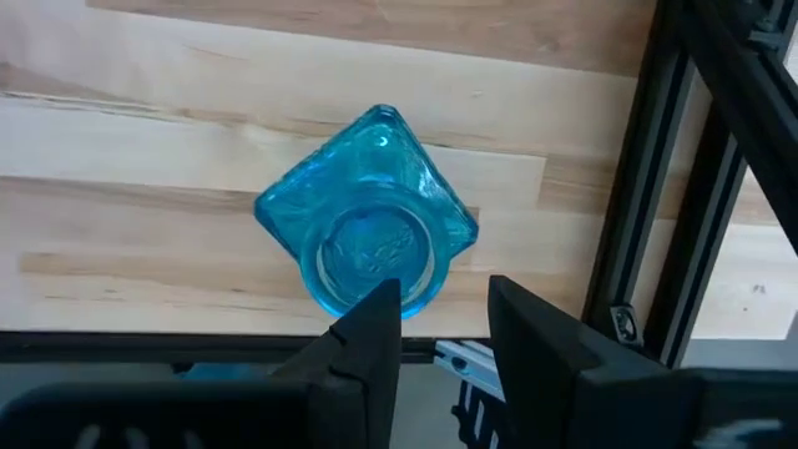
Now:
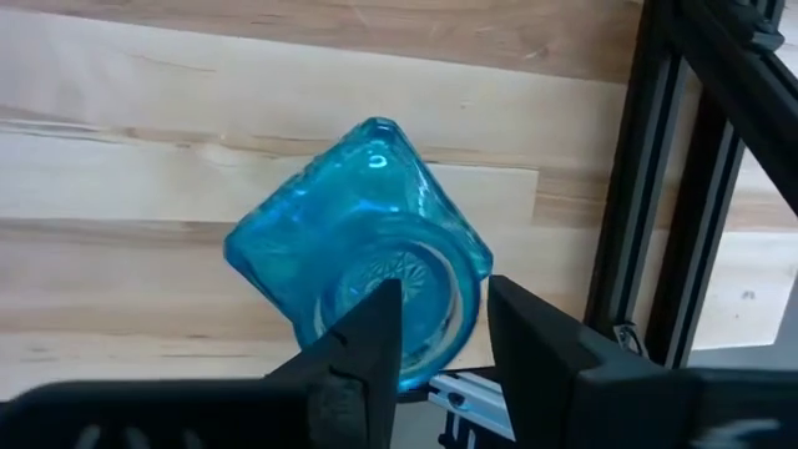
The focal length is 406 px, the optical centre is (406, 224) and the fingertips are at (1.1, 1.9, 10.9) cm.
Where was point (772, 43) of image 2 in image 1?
[772, 41]
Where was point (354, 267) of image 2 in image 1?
[352, 226]
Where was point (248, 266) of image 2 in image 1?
[272, 224]
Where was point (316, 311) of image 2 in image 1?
[318, 253]
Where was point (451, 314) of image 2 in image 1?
[426, 266]
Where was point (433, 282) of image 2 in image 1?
[415, 241]
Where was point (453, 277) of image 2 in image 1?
[429, 238]
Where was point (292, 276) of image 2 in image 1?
[305, 233]
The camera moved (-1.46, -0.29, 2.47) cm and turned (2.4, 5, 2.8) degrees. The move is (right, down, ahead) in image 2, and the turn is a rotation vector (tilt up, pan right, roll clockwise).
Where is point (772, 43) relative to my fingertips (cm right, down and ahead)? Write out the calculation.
Same point in image 1: (772, 41)
Lens distortion: small
With the camera's turn undone = (772, 41) rotated by (-2.4, -5, -2.8) degrees = (699, 57)
Shift in x = 699 − 772 = -73 px
Pixels from centre = 699 − 406 = 293 px
Depth = (focal length × move right − pixels from centre × move ahead) ÷ shift = (406 × (-1.46) − 293 × 2.47) ÷ (-73) = (-592.76 − 723.71) ÷ (-73) = -1316.47 ÷ (-73) = 18.0 cm
Right of the camera ≈ 16.4 cm
Down from the camera ≈ -8.2 cm
Offset = (right, down, depth) − fingertips = (16.4, -8.2, 18.0) − (1.1, 1.9, 10.9) = (15.3, -10.1, 7.1) cm
Is that point where the fingertips would close? no
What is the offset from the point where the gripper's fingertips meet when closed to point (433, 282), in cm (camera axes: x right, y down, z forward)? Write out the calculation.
Same point in image 1: (415, 241)
Lens distortion: small
With the camera's turn undone = (415, 241) rotated by (-2.4, -5, -2.8) degrees = (381, 259)
Shift in x = 381 − 433 = -52 px
Pixels from centre = 381 − 406 = -25 px
Depth = (focal length × move right − pixels from centre × move ahead) ÷ shift = (406 × (-1.46) − (-25) × 2.47) ÷ (-52) = (-592.76 − (-61.75)) ÷ (-52) = -531.01 ÷ (-52) = 10.2 cm
Right of the camera = (x − centre x) × depth ÷ focal length = (433 − 406) × 10.2 ÷ 406 = 0.7 cm
Down from the camera = (y − centre y) × depth ÷ focal length = (282 − 224) × 10.2 ÷ 406 = 1.5 cm
Offset = (right, down, depth) − fingertips = (0.7, 1.5, 10.2) − (1.1, 1.9, 10.9) = (-0.4, -0.4, -0.7) cm
Is that point where the fingertips would close? yes
